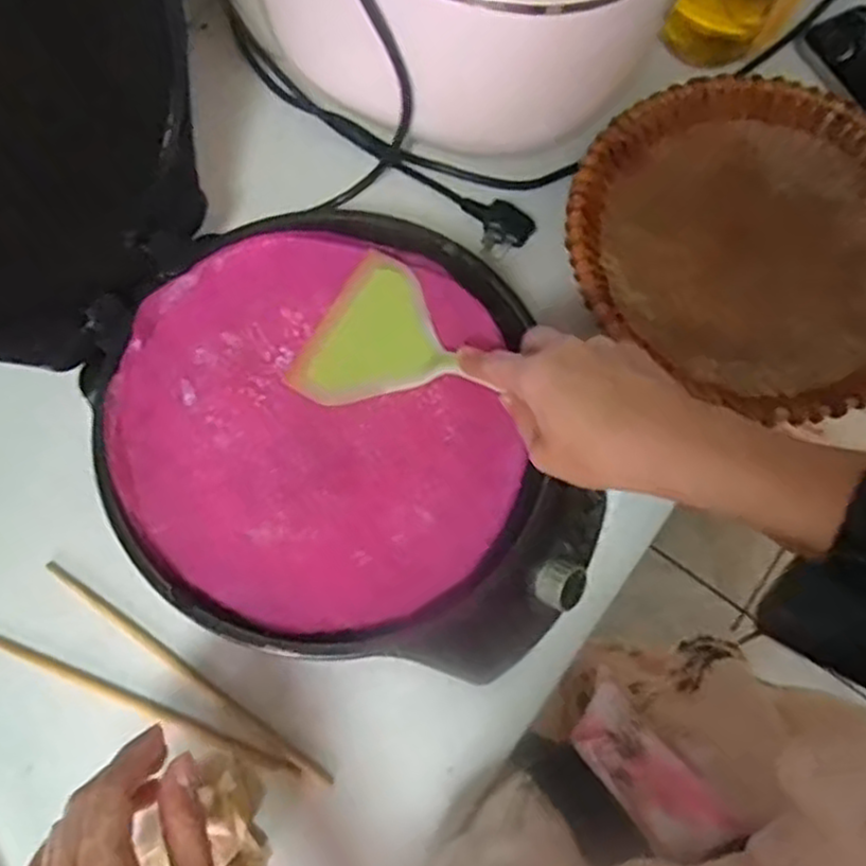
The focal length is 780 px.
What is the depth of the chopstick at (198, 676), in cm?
50.7
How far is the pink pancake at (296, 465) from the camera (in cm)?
50.3
